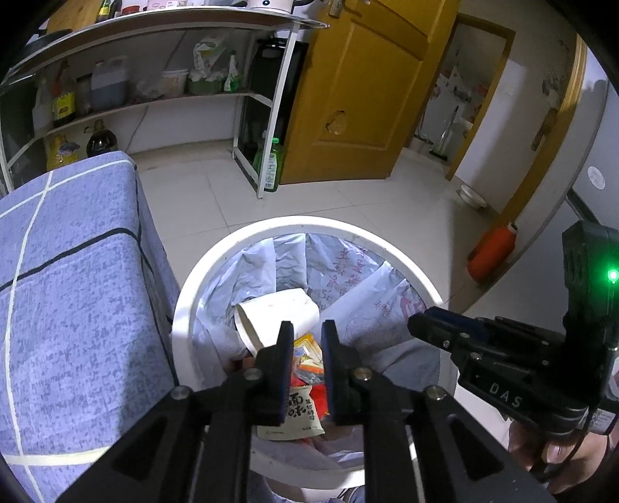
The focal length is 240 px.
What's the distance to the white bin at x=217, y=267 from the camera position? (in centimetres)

18.5 cm

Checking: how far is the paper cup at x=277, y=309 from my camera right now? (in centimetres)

24.5 cm

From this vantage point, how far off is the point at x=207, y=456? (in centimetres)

4.0 cm

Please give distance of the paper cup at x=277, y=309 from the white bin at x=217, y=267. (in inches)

3.4 in

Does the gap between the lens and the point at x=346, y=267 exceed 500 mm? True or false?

false

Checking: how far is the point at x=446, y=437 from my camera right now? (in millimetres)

43 mm

